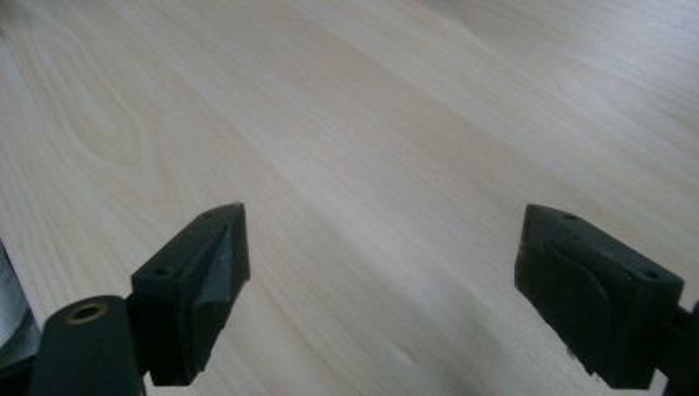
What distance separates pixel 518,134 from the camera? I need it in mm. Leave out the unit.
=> 166
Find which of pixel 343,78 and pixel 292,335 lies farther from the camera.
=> pixel 343,78
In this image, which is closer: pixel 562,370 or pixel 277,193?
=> pixel 562,370
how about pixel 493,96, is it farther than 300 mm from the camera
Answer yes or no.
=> No
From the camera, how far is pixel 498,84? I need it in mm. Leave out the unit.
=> 182
